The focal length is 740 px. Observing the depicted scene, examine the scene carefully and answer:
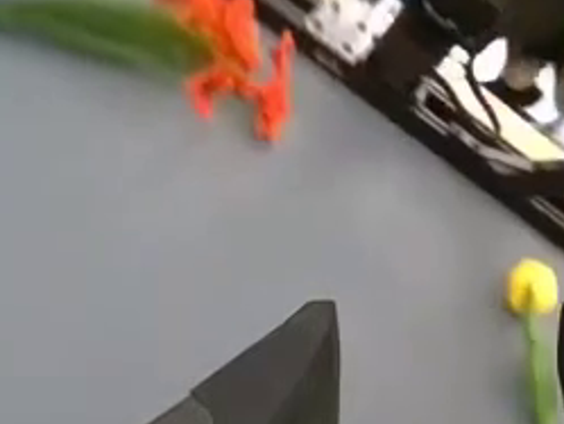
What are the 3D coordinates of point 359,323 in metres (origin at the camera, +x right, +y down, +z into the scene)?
(0.047, 0.066, 0.434)

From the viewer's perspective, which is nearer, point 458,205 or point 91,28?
point 91,28

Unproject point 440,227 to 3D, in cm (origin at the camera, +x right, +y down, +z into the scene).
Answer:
(12.1, 1.2, 54.8)

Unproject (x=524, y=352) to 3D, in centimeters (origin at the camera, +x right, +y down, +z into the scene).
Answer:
(17.1, 9.9, 49.9)

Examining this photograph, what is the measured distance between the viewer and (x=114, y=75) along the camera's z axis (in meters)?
0.47

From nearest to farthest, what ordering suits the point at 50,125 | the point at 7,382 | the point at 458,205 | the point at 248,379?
the point at 248,379 < the point at 7,382 < the point at 50,125 < the point at 458,205

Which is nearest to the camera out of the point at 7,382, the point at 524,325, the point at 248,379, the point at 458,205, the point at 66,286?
the point at 248,379

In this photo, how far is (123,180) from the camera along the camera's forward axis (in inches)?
16.30

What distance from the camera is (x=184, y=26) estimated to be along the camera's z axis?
482 mm

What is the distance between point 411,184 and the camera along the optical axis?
56.6cm

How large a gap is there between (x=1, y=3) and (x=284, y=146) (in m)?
0.19

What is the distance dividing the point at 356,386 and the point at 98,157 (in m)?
0.19

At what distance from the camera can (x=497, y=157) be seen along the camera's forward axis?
24.38 inches

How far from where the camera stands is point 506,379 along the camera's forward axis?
0.47 meters

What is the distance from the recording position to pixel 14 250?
0.35m

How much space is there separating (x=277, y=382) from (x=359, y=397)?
32.9 cm

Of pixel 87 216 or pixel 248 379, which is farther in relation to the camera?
pixel 87 216

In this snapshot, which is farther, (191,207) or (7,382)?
(191,207)

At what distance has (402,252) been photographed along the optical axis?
0.50 m

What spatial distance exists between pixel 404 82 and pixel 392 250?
173 mm

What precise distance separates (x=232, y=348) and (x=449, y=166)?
313 millimetres

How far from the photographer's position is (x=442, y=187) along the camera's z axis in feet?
1.93

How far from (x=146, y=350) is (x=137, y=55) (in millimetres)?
202
